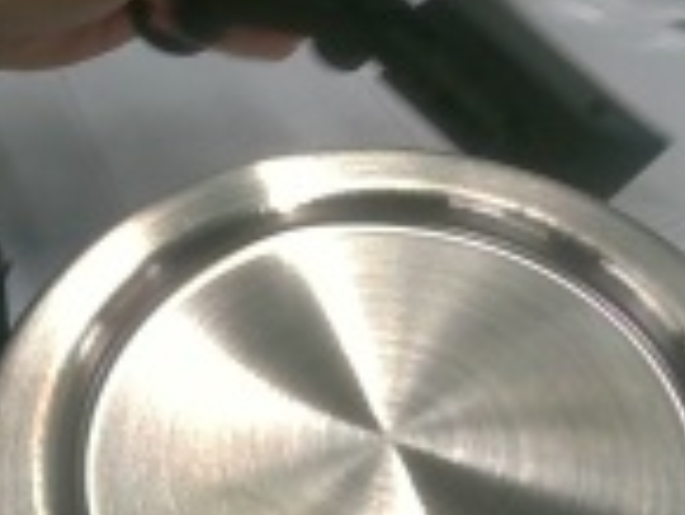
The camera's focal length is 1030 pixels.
what is distance of the spot at pixel 262,191 to the camera
Answer in a sentence. Answer: Looking through the camera, the spot at pixel 262,191 is about 0.092 m away.
Is the spot at pixel 299,285 less than 0.06 m away from where the picture was taken? Answer: no
Depth of the spot at pixel 531,385 from the viewer? Answer in a sentence. Answer: The spot at pixel 531,385 lies at roughly 0.083 m from the camera.
Tell me how far into the scene the spot at pixel 21,451 sits, measured from the camera. Answer in a sentence. Answer: The range from the camera to the spot at pixel 21,451 is 0.076 m.
Tell me the distance from the camera to the spot at pixel 200,233. Answer in a sentence. Answer: The depth at the spot at pixel 200,233 is 0.089 m.
Could you estimate how far the spot at pixel 432,389 is from the camera? Answer in a sentence. Answer: Relative to the camera, the spot at pixel 432,389 sits at a depth of 0.082 m.
What's the camera's distance to the spot at pixel 668,498? Answer in a sentence. Answer: The spot at pixel 668,498 is at a depth of 0.077 m.
Estimate how far the spot at pixel 299,285 lies from the spot at pixel 200,233 in the physical scene. Answer in a sentence. Answer: The spot at pixel 200,233 and the spot at pixel 299,285 sit about 0.010 m from each other.
